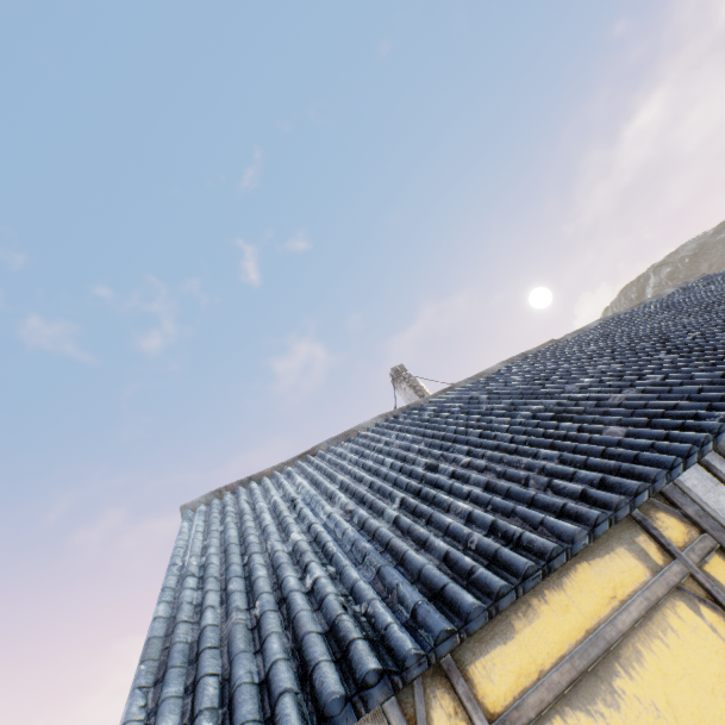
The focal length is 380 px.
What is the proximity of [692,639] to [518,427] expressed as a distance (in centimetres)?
194

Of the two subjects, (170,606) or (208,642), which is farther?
(170,606)

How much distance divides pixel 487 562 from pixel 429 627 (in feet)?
1.82

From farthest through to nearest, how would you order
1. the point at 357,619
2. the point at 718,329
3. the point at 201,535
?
the point at 718,329 > the point at 201,535 > the point at 357,619

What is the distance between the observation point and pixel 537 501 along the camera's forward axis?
2.57 meters

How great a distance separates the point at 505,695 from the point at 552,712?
256 mm

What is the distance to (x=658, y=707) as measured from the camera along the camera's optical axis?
2.14 metres

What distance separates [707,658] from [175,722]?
9.86ft

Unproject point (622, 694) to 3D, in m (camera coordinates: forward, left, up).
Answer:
(2.17, -1.47, -1.88)

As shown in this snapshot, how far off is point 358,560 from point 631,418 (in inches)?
99.8

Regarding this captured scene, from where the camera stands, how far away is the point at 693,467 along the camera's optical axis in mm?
3160

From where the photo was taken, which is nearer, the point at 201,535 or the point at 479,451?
the point at 479,451

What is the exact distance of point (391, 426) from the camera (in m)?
6.01

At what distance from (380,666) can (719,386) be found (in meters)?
3.50

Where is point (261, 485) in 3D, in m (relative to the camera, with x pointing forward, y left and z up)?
(5.68, 1.50, -1.83)

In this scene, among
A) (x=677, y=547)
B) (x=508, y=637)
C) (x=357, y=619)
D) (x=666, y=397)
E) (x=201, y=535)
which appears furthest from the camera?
(x=201, y=535)

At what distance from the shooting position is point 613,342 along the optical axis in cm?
626

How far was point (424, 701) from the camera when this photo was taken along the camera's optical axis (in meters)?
2.11

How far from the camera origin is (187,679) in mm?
2158

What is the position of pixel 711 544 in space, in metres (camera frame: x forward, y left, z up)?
(2.72, -2.48, -1.30)

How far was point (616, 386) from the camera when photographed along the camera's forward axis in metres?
4.22

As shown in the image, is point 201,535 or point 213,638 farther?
point 201,535

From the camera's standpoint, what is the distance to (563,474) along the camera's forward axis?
9.15 ft
